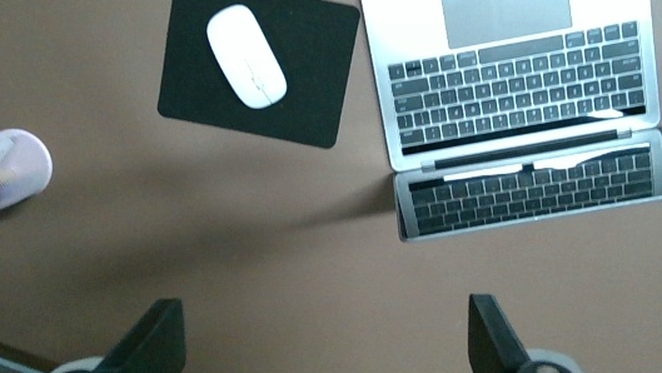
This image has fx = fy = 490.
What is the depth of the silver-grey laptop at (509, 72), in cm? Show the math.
True size ~ 29.9 cm
Endpoints: (380, 97), (653, 46)
Size in the image = sqrt((653 - 380)**2 + (97 - 46)**2) = 278 px
Distance from the camera = focal length * true size / size in the image = 490 * 29.9 / 278 = 52.7 cm
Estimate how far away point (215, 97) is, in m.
0.546
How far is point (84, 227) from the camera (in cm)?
57.7
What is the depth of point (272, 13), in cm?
53.0
